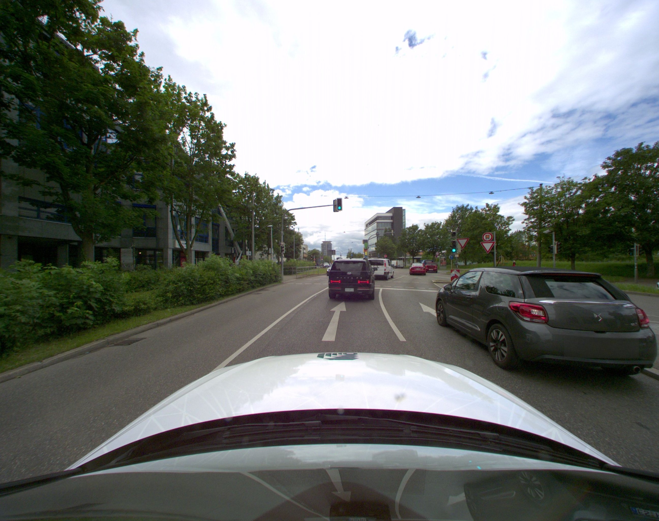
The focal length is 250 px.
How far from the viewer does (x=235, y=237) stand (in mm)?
32532

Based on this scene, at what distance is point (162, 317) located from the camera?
23.4 feet

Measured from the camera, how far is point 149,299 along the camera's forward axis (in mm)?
7370

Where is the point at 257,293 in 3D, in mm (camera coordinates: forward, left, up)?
(13213, 4099, -1805)

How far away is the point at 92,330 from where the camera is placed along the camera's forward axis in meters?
5.76

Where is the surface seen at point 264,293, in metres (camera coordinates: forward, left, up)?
(12.84, 3.65, -1.78)

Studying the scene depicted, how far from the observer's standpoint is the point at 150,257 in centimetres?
2458

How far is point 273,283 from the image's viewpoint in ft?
56.7

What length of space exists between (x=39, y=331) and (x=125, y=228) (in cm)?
889

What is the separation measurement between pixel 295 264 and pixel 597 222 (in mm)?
32967

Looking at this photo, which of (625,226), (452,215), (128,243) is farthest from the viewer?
(452,215)

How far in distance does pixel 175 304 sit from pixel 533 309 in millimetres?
9551

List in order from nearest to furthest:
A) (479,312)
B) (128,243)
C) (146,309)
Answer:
(479,312) < (146,309) < (128,243)

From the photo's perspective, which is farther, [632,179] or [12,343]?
[632,179]

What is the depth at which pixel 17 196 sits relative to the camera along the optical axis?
39.5 ft

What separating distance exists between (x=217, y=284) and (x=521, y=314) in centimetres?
1010

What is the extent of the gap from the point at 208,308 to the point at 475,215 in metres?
40.2

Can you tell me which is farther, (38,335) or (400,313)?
(400,313)

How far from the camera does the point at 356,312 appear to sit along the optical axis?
24.6 ft

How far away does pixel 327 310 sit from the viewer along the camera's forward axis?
25.8ft

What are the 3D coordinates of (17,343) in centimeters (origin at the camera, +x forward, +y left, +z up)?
(437, 560, -148)

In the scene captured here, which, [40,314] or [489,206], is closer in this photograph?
[40,314]

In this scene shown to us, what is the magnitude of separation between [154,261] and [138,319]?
22.1 m
